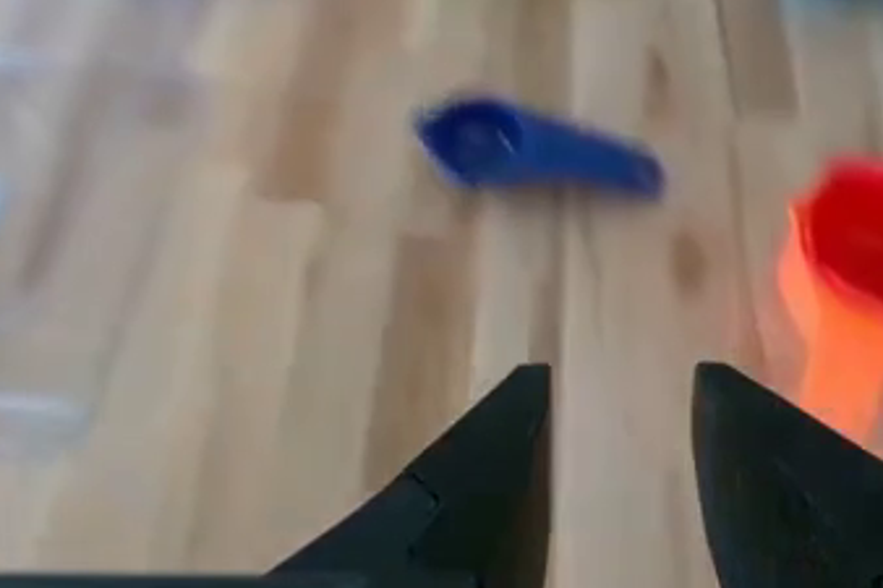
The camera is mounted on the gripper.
The off-center distance of the red plastic measuring cup located at (881, 286) from the gripper centerline is 5.4 in right.
Moving straight along its axis, the tool tip reaches the level of the red plastic measuring cup located at (881, 286) after 10.3 in.
